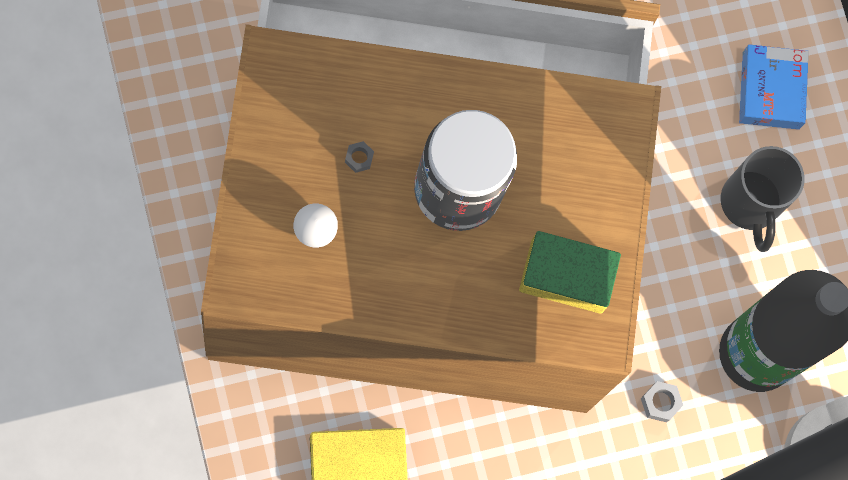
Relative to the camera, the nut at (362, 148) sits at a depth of 2.05 m.
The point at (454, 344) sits 2.02 m from the camera.
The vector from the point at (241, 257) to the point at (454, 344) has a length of 0.22 m.
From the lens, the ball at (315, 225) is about 2.00 m away.
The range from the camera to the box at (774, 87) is 2.35 m.
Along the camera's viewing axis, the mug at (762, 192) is 2.35 m out.
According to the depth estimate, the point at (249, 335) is 2.08 m from the camera.
